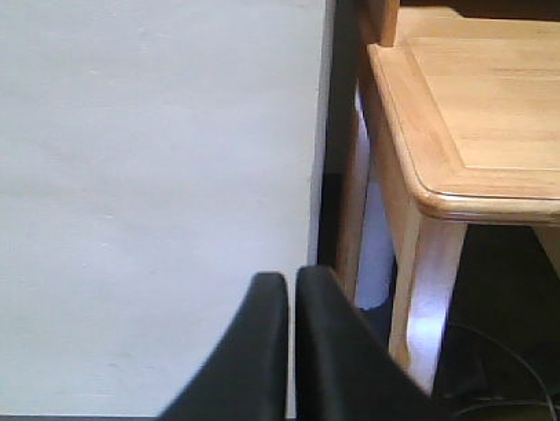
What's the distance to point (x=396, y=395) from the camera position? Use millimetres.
about 81 mm
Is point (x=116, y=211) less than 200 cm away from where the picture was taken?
yes
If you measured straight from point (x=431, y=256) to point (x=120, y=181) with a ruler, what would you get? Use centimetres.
about 42.8 cm
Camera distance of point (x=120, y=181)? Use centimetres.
about 84.1 cm
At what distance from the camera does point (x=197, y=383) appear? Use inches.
about 3.3 in
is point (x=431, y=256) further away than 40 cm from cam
yes
